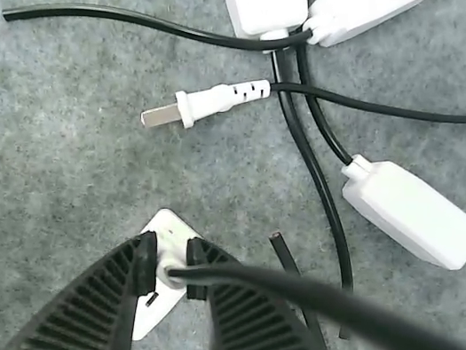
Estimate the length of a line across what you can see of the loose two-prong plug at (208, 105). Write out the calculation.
Physical size ≈ 5.9 cm
Edges: (141, 116), (269, 95)
Size in pixels = √((269 - 141)² + (116 - 95)²) = 130 px
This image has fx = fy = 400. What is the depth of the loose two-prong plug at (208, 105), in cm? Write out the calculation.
Distance from the camera = focal length × physical size / size in pixels = 400 × 5.9 / 130 = 18.2 cm
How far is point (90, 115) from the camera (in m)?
0.195
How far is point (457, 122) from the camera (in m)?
0.189
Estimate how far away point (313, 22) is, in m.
0.172
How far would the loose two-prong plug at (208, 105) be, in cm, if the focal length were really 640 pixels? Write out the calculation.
Distance from the camera = focal length × physical size / size in pixels = 640 × 5.9 / 130 = 29.0 cm
